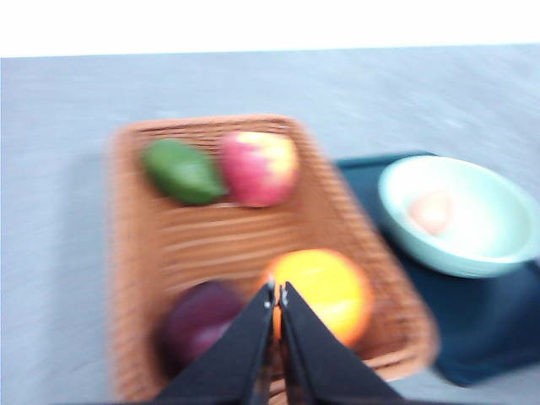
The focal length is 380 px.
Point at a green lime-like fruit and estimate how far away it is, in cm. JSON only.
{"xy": [182, 170], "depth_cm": 35.2}
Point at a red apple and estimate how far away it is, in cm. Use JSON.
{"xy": [259, 160], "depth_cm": 34.5}
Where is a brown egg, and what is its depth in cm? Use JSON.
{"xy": [432, 210], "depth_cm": 39.3}
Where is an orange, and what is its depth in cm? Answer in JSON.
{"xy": [331, 283], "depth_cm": 26.1}
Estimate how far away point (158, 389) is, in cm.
22.1
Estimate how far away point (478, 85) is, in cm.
68.3
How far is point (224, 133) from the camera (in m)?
0.42
